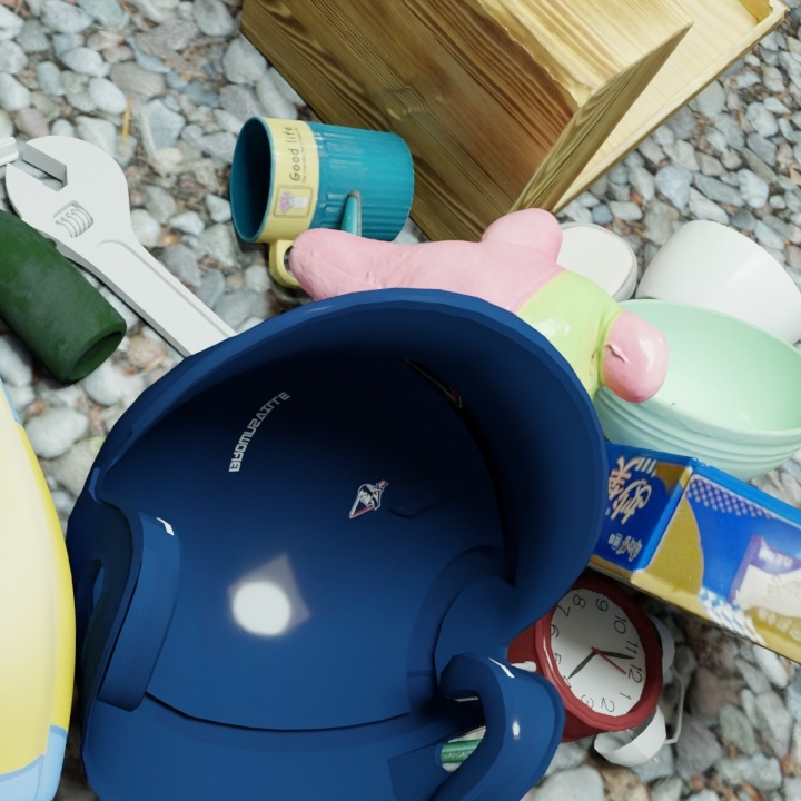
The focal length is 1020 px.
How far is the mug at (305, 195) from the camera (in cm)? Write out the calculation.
Opposite edges: (228, 195), (413, 195)
Actual size ≈ 12.8 cm
Size in pixels = 413 − 228 = 185 px
Depth = focal length × actual size ÷ size in pixels = 1020 × 12.8 ÷ 185 = 70.6 cm
